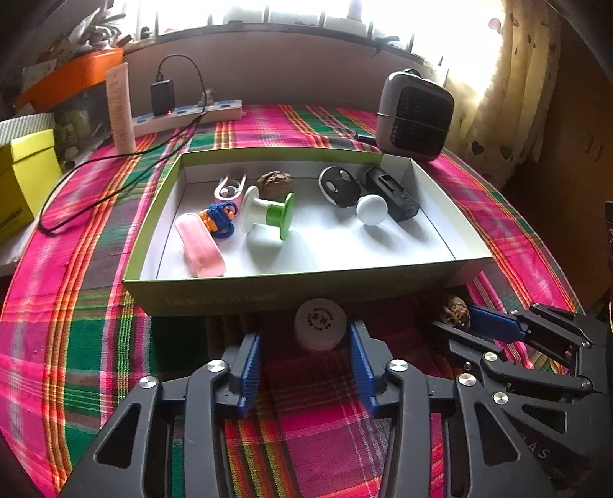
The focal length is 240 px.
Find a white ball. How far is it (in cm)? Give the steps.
Location: (372, 209)
Edge pixels: (372, 194), (372, 226)
Size in pixels = 226 - 194 = 32 px
Real size ≈ 2.6 cm
Depth = focal length · real size / size in pixels = 240 · 2.6 / 32 = 19.5 cm
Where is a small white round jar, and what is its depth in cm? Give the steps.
Location: (321, 324)
Edge pixels: (294, 325), (347, 325)
Size in pixels = 347 - 294 = 53 px
Real size ≈ 2.7 cm
Depth = focal length · real size / size in pixels = 240 · 2.7 / 53 = 12.2 cm
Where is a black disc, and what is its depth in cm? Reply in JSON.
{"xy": [337, 184], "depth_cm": 19.4}
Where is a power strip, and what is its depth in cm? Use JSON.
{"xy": [188, 115], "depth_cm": 31.3}
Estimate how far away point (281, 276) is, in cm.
10.6
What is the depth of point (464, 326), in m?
0.115
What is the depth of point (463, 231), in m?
0.168
